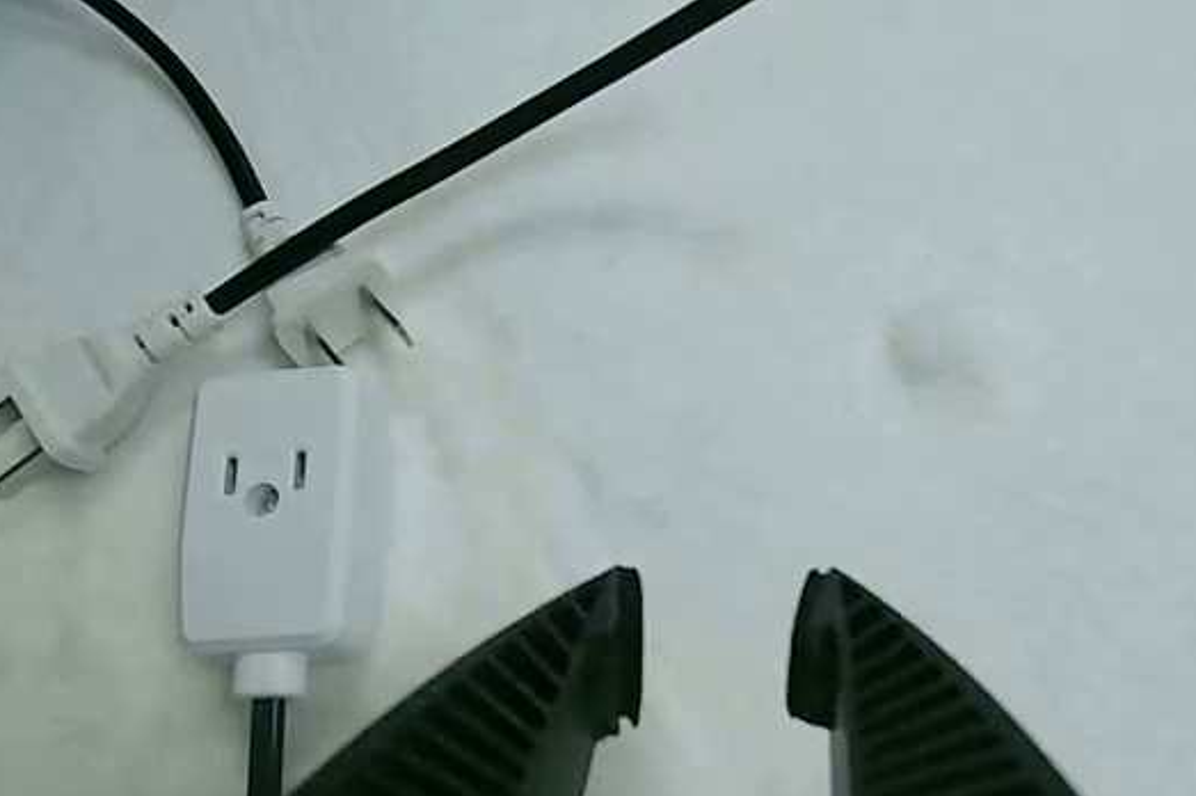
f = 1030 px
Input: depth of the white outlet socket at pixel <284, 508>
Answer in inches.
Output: 6.7
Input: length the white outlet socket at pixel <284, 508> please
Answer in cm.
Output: 4.8
